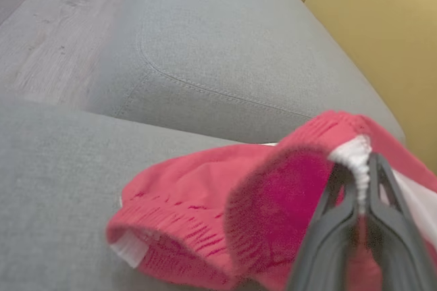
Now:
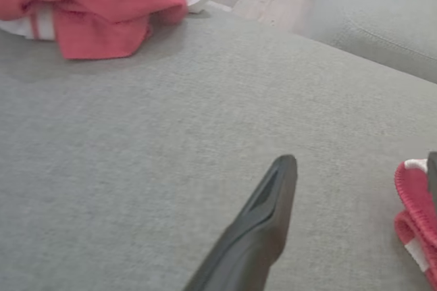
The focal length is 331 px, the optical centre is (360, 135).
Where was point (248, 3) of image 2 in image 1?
[24, 24]
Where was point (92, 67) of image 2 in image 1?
out of view
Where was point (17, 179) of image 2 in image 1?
out of view
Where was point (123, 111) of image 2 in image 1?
out of view
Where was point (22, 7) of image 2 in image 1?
out of view
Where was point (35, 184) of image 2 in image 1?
out of view
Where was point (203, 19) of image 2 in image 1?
out of view
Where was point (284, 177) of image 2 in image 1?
moved
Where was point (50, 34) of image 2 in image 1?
out of view
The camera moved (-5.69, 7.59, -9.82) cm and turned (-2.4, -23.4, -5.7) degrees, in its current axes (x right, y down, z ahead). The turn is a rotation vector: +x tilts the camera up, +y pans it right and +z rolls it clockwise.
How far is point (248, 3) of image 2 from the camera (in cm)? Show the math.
Same point in image 1: (24, 24)
Lens distortion: too large to triangulate
Depth by eye ≈ 123.1 cm
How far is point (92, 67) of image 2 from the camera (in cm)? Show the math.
Same point in image 1: out of view, so can't triangulate
Depth by eye ≈ 23.1 cm
